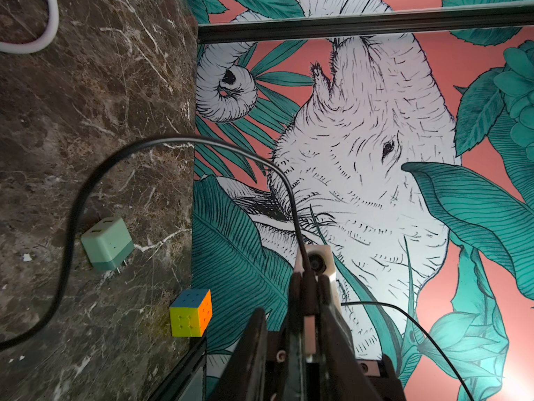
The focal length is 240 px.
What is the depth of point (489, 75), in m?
0.611
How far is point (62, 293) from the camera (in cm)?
22.7
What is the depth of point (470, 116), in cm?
59.8
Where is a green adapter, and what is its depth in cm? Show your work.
Pixel: (107, 242)
Endpoints: (98, 222), (118, 267)
Apparent size = sqrt((118 - 98)^2 + (267 - 222)^2) = 49 px
True size ≈ 5.5 cm
Depth = focal length * true size / apparent size = 240 * 5.5 / 49 = 26.9 cm
